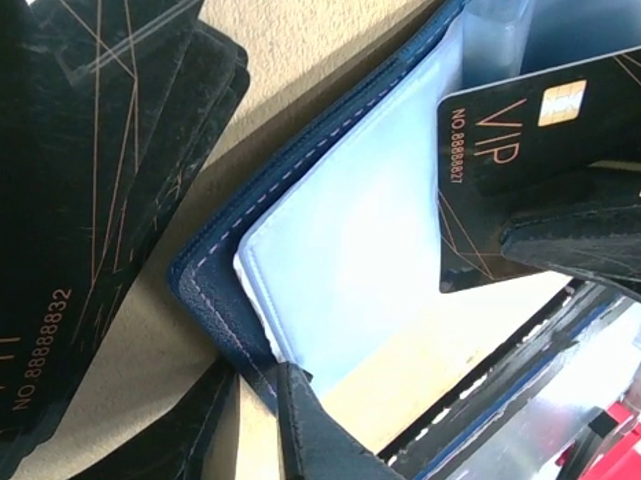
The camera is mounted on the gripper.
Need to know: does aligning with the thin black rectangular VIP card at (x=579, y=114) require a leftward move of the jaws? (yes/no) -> No.
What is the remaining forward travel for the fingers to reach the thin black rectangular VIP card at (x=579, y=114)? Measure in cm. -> That'd be 3.0cm.
